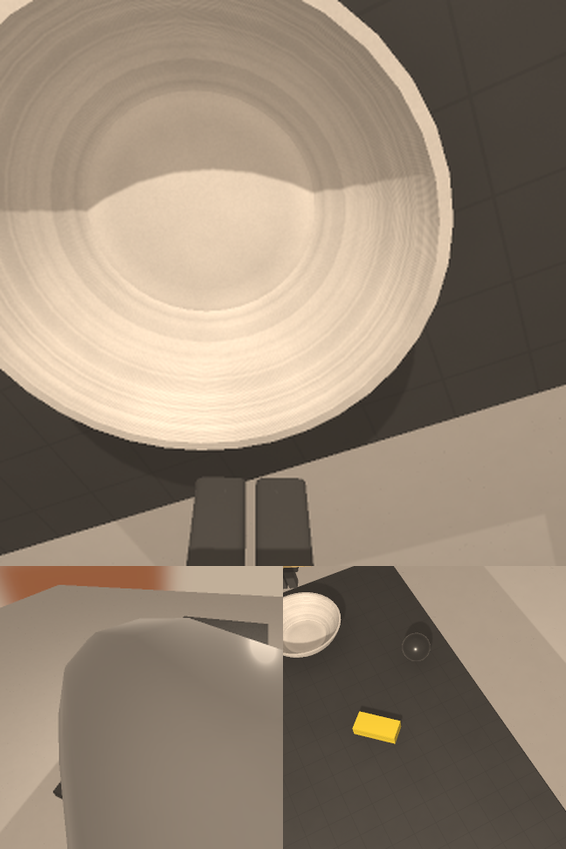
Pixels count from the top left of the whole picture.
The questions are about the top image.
Say the depth of the bowl at pixel x=183, y=197. Tell me briefly.
Answer: Depth: 15.6 cm.
In which lateral direction, left or right, does the bowl at pixel x=183, y=197 sit relative to the gripper? Tell me briefly.
Answer: The answer is left.
